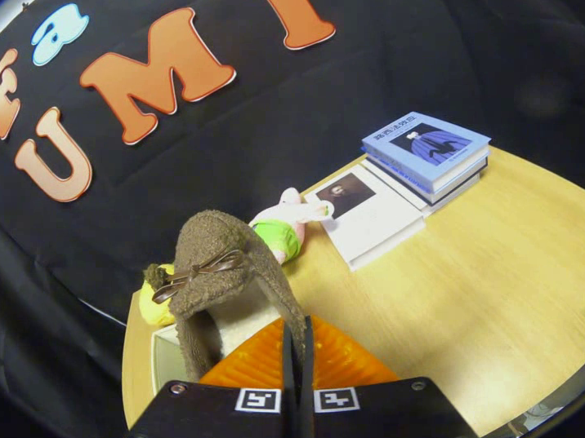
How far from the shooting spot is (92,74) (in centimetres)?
45.7

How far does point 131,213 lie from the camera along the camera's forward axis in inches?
28.08

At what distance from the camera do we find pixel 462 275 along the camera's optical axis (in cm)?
33.3

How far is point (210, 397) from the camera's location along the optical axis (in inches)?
2.54

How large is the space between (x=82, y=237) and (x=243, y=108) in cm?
71.6

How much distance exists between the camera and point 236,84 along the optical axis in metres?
0.598

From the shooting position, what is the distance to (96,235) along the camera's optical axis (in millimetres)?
715

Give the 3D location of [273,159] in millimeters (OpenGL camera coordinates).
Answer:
(-55, 194, -742)

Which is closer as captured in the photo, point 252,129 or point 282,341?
point 282,341

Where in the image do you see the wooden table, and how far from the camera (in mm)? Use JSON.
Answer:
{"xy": [505, 293], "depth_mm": 269}

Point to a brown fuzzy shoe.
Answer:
[223, 261]

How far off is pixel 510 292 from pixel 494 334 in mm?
73

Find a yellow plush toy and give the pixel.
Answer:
[153,306]

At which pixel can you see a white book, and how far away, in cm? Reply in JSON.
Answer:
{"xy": [368, 215], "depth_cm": 49.1}

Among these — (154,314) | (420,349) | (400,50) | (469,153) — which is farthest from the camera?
(400,50)

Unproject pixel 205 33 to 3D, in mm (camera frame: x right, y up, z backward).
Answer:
(-226, 533, -493)

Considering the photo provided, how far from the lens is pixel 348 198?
0.561m

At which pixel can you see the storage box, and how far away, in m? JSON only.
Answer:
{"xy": [164, 360], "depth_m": 0.300}

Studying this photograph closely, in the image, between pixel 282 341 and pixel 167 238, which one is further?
pixel 167 238

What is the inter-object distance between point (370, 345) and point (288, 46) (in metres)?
0.774

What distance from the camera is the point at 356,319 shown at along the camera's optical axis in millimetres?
381

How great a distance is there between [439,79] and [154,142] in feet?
3.005
